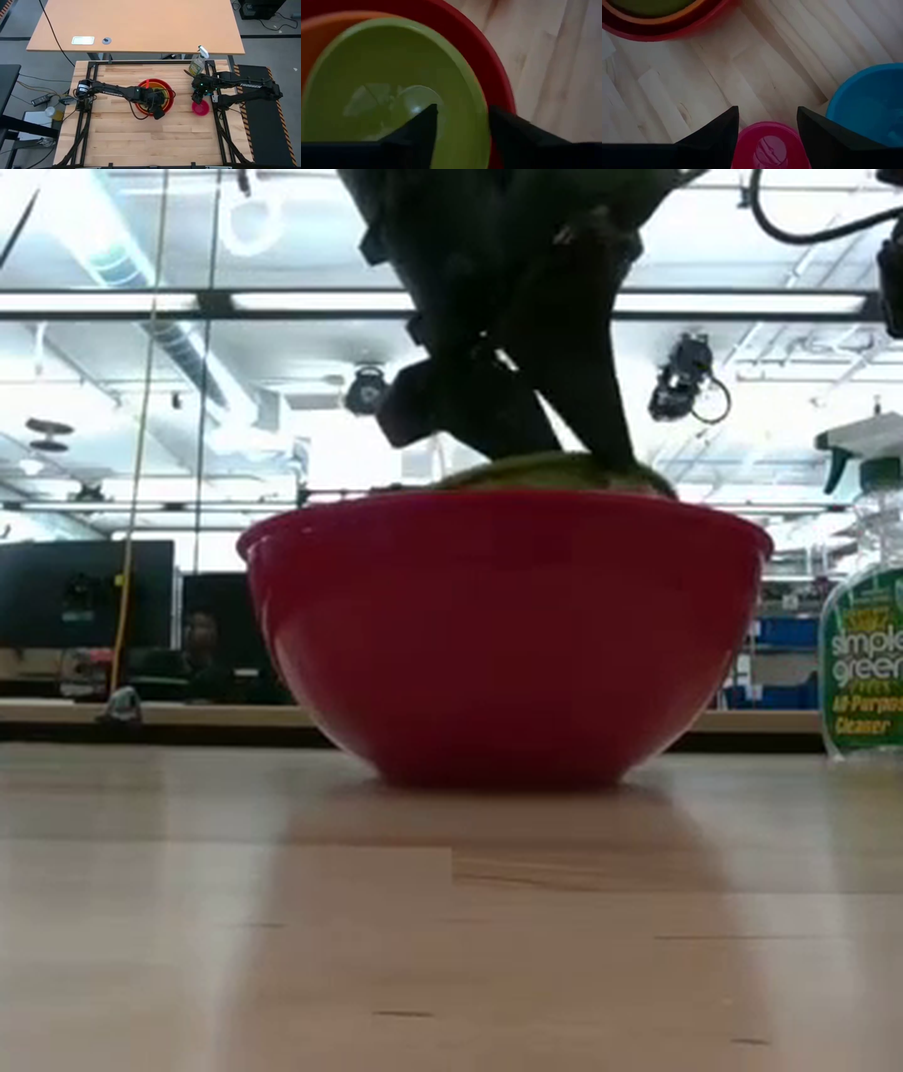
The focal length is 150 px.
the orange bowl at (x=329, y=28) distance from fingertips:
14.4 cm
